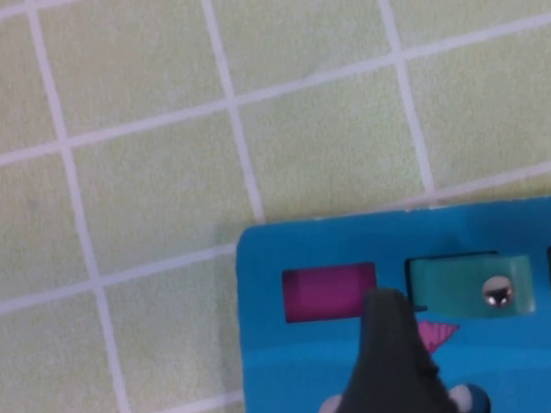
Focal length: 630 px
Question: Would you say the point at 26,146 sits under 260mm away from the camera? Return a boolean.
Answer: True

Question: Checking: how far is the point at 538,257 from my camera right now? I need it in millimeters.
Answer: 162mm.

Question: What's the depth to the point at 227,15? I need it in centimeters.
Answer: 17.9cm.

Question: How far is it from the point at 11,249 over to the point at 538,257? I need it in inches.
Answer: 5.6in.

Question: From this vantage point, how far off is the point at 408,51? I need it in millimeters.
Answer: 175mm.

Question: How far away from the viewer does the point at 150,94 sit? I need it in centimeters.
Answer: 17.8cm.

